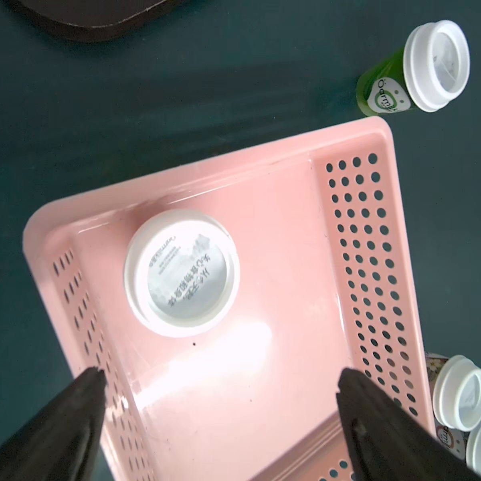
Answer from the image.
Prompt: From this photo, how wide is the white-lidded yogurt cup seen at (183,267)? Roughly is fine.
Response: Roughly 66 millimeters

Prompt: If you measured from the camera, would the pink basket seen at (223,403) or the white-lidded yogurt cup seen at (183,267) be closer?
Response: The white-lidded yogurt cup

